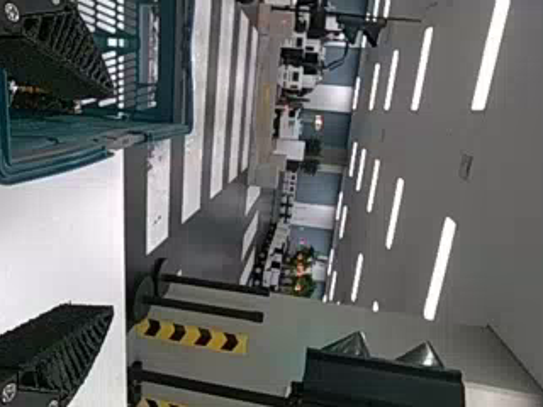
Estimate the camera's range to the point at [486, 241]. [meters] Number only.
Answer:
3.33
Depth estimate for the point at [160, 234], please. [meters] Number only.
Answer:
2.82
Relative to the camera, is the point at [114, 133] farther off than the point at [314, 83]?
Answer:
no
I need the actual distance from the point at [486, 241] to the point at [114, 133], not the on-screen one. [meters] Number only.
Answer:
3.64
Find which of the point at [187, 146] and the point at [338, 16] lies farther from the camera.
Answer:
point at [338, 16]
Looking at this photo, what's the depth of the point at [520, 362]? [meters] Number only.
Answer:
2.66
